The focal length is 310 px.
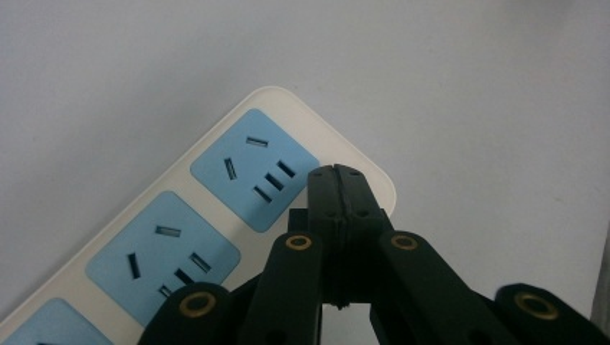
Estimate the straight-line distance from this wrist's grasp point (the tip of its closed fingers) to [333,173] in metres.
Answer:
0.010

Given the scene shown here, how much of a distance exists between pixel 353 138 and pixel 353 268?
0.295 ft

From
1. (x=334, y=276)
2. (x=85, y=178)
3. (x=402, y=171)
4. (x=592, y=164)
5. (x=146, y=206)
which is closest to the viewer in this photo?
(x=334, y=276)

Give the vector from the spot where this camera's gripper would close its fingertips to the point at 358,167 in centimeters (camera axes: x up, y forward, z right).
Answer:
(0.9, 0.6, 1.1)

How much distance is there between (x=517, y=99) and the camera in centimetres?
18.0

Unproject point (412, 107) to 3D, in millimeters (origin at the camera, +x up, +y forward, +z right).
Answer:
(35, 165, 57)

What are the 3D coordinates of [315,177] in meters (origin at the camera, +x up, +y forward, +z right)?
(-0.002, 0.108, 0.004)

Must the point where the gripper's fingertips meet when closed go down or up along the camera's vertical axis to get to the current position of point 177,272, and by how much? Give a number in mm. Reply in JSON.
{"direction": "down", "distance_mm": 24}

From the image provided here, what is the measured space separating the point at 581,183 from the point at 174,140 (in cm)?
21.6

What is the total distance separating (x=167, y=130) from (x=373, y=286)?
11.1 cm

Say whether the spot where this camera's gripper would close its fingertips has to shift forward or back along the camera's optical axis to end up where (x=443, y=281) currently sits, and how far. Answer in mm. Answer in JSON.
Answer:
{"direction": "back", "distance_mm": 58}

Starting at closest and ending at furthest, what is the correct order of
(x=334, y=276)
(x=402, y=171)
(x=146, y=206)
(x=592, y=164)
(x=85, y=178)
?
1. (x=334, y=276)
2. (x=146, y=206)
3. (x=85, y=178)
4. (x=402, y=171)
5. (x=592, y=164)

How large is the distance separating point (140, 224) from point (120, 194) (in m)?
0.039

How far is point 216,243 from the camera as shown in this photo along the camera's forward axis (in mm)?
102

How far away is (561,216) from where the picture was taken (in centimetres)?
16.5

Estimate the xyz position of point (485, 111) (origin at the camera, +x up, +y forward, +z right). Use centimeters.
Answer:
(3.4, 17.4, 10.1)

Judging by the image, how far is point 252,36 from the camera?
15.9 cm

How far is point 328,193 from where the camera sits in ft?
0.290

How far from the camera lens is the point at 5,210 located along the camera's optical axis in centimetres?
11.9

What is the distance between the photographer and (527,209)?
162mm

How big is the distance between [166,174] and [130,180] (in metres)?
0.037

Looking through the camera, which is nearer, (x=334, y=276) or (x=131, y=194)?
(x=334, y=276)

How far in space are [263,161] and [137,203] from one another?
0.044m

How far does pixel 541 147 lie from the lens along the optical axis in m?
0.174

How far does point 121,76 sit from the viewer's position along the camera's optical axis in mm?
141

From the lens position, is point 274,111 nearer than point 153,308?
No

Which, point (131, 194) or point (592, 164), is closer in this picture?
point (131, 194)
